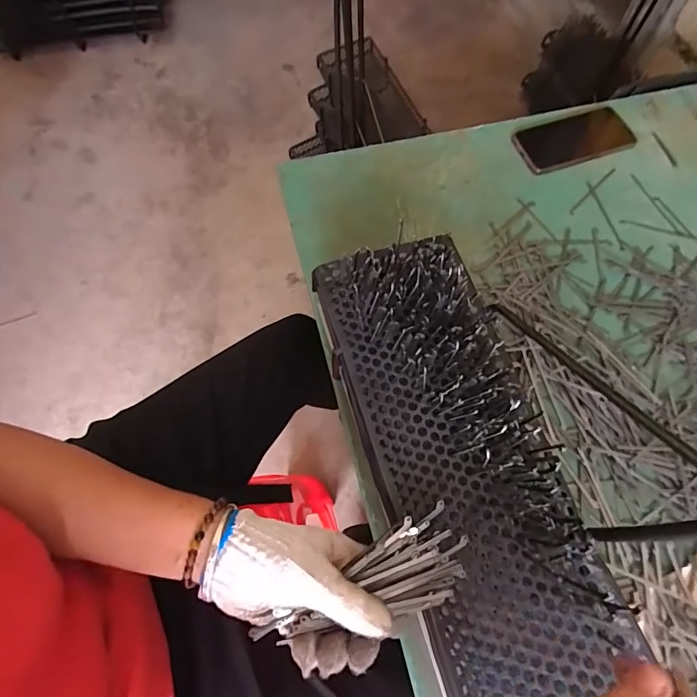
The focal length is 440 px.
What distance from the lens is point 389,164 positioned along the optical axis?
59.3 cm

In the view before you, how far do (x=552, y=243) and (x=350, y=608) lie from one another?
0.478 meters

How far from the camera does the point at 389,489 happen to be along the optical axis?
359 millimetres

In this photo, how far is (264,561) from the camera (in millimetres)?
287

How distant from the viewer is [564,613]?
323mm

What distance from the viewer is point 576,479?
0.439 meters

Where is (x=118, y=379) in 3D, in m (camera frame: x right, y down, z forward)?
(-0.593, 0.080, 1.134)

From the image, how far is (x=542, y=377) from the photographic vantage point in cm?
47.8

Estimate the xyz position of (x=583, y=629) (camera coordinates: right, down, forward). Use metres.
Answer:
(0.169, 0.202, 0.317)

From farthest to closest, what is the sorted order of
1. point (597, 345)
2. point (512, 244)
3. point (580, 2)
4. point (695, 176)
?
point (580, 2)
point (695, 176)
point (512, 244)
point (597, 345)

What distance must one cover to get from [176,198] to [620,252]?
121.3 centimetres

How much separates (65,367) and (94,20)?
4.216 ft

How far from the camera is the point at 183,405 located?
0.553 m

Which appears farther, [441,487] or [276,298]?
[276,298]

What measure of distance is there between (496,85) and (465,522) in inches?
65.84

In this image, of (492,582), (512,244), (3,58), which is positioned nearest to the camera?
(492,582)

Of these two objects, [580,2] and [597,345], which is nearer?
[597,345]

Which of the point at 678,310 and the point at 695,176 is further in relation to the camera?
the point at 695,176

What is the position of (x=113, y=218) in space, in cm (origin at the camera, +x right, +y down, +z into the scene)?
(-67.4, -37.4, 126.2)

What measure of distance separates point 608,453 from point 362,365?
26.7 cm

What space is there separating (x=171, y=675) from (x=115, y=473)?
0.199m

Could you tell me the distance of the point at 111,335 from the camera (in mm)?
1165

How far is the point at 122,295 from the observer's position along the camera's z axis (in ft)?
3.914
